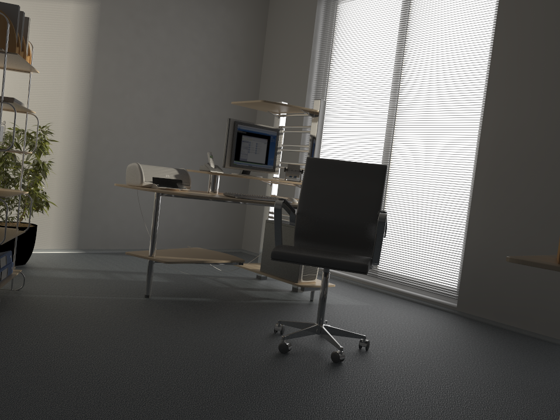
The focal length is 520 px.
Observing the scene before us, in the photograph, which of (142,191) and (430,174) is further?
(142,191)

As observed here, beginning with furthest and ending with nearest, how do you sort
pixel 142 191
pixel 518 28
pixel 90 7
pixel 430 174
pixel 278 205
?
pixel 142 191 → pixel 90 7 → pixel 430 174 → pixel 518 28 → pixel 278 205

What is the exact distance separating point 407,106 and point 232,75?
2070 millimetres

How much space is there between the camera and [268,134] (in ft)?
13.5

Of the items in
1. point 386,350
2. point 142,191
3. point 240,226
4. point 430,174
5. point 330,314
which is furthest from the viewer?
point 240,226

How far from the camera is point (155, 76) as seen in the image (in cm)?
518

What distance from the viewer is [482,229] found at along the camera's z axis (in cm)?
396

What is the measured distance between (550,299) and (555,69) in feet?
5.27

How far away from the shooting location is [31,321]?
2.71 meters

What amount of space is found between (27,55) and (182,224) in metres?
2.72

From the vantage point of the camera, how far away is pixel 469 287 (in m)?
4.02

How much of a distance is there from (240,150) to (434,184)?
1.66m

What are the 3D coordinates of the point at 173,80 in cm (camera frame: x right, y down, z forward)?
(-109, -133, 532)

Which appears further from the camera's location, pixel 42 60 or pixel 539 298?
pixel 42 60

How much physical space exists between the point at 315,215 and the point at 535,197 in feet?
5.73

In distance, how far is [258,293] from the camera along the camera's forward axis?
4.00m

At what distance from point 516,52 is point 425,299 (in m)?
2.05

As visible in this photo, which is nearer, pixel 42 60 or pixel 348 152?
pixel 42 60

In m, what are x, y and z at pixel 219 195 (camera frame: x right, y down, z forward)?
(-0.41, -0.10, 3.54)

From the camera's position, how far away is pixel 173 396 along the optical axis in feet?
6.61

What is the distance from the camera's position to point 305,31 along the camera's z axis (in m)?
5.54

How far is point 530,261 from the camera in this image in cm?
151

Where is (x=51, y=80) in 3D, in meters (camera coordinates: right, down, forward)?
(-2.00, -1.13, 4.54)
